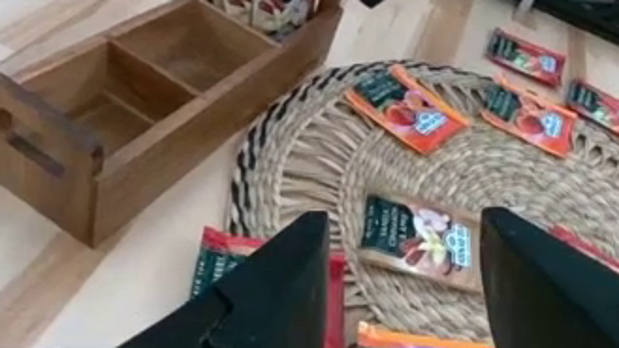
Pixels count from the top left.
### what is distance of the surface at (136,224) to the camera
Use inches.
Approx. 12.6in.

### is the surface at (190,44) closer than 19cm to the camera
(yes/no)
No.

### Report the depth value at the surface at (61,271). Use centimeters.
Approx. 29.2cm.

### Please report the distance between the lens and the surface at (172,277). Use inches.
Approx. 12.0in.

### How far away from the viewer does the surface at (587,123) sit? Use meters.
Approx. 0.518m.

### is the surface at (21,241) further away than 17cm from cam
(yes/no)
Yes.

